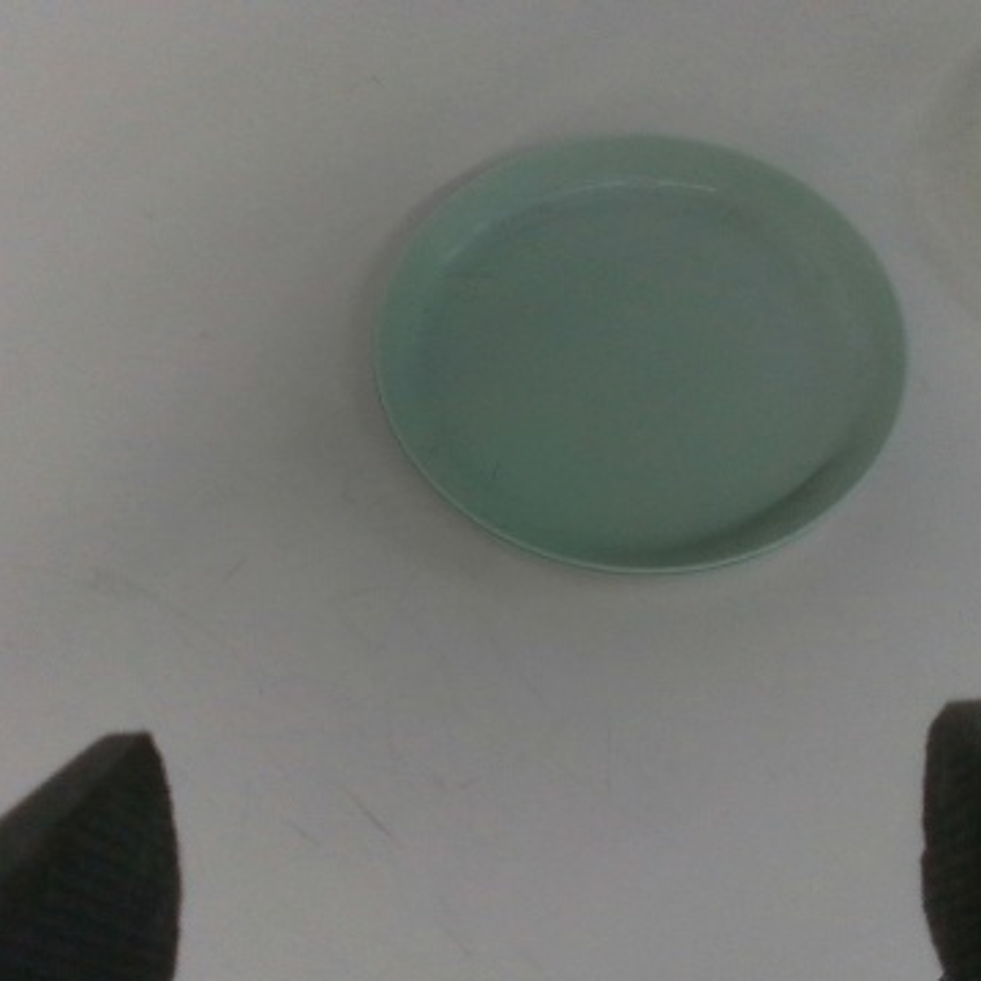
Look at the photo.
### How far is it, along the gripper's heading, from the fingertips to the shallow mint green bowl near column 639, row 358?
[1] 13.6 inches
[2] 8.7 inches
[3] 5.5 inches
1

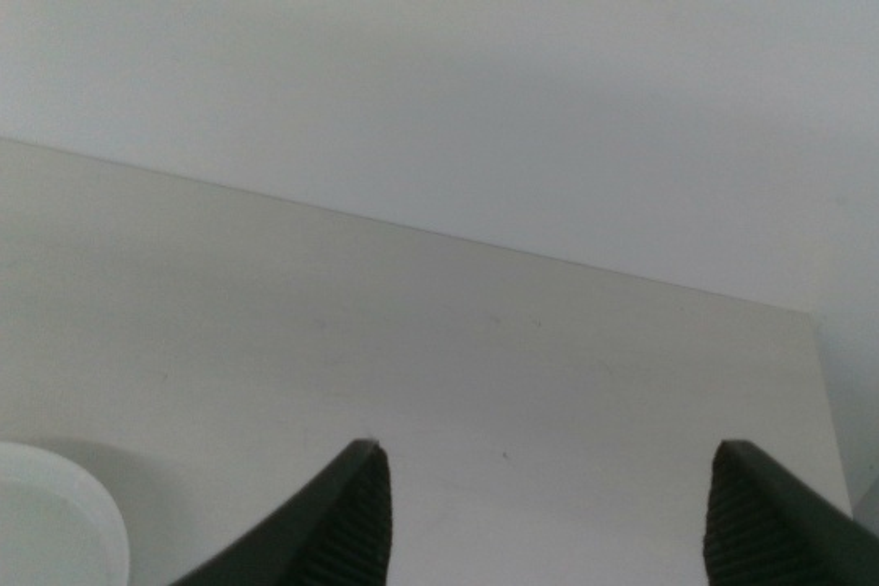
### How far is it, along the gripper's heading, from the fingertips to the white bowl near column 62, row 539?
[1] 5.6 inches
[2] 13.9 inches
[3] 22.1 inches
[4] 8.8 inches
4

